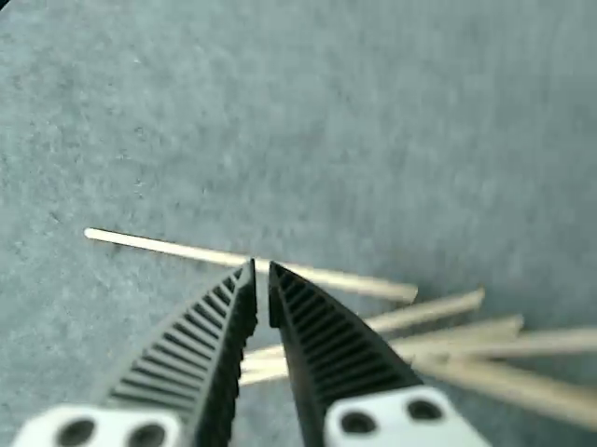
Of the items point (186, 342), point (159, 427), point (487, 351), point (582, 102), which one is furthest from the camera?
point (582, 102)

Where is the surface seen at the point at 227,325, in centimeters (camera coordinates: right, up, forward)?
(-1.7, -2.4, 10.1)

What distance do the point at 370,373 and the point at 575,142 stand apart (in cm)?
21.4

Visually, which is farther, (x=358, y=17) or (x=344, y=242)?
(x=358, y=17)

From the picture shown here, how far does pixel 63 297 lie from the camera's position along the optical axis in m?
0.238

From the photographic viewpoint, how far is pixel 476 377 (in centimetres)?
19.5

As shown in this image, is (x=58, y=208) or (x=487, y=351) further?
(x=58, y=208)

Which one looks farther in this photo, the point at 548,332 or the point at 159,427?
the point at 548,332

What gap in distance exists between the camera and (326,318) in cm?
10.6

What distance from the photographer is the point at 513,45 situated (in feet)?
0.855

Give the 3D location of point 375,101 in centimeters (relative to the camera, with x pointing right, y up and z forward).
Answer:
(4.6, 7.5, 25.6)

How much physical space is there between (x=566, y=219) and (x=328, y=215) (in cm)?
12.2

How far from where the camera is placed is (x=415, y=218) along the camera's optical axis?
22.7 centimetres

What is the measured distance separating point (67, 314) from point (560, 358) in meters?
0.252

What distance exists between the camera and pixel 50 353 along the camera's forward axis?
228 millimetres

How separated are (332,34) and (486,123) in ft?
0.377

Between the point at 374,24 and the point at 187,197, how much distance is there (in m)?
0.166

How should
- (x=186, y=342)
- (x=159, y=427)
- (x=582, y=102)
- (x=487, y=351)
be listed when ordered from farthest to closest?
1. (x=582, y=102)
2. (x=487, y=351)
3. (x=186, y=342)
4. (x=159, y=427)

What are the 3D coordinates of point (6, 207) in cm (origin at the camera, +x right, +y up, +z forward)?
(-18.2, 1.1, 26.3)

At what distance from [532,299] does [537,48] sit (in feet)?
0.513

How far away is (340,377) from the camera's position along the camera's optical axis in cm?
8.7

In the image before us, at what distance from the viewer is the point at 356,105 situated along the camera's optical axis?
257 millimetres

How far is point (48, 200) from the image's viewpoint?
0.855 ft
